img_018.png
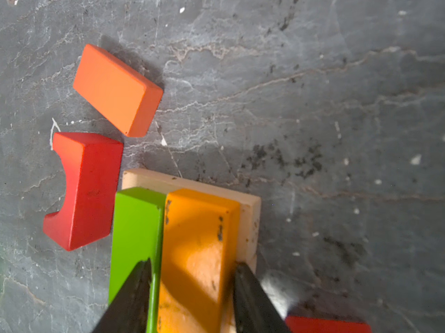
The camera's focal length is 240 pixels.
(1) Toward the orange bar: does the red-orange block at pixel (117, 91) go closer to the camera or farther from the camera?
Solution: Closer.
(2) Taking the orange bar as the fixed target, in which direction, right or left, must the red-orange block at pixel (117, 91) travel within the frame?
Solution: Right.
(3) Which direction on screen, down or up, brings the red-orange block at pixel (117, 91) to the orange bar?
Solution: Down.
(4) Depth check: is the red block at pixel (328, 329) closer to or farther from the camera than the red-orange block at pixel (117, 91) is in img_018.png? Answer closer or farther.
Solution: Closer.
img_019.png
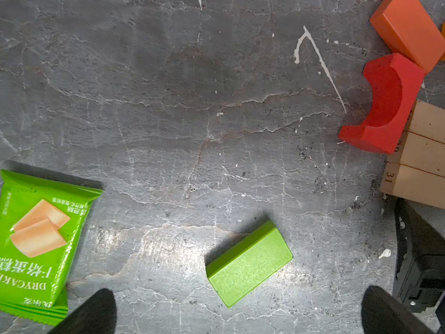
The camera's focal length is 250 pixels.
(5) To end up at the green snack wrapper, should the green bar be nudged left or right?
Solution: Left.
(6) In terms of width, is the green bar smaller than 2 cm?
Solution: No.
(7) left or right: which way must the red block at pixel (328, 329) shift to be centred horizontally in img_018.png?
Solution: Left.
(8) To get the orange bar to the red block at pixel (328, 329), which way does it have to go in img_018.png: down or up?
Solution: Down.
